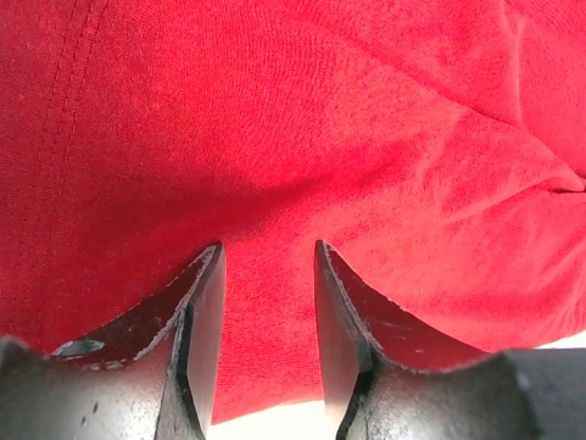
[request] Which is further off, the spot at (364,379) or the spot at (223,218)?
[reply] spot at (223,218)
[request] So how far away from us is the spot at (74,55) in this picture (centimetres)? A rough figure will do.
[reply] 12
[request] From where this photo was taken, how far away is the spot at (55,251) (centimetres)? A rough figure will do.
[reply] 13
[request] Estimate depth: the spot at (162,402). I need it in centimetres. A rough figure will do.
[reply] 7
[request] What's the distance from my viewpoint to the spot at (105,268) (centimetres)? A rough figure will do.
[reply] 14
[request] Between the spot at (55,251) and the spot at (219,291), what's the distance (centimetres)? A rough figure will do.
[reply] 5
